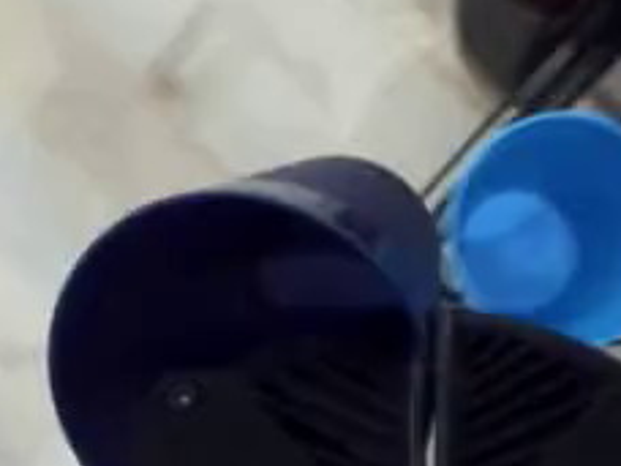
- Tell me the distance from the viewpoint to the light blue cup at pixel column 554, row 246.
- 16 inches
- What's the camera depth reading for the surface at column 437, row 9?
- 17 inches
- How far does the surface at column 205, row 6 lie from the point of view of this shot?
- 17 inches
